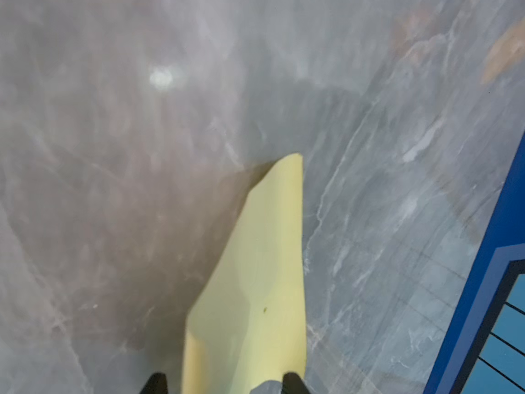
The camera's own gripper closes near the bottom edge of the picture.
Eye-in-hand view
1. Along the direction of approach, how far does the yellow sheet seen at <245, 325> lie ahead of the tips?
Approx. 1.0 in
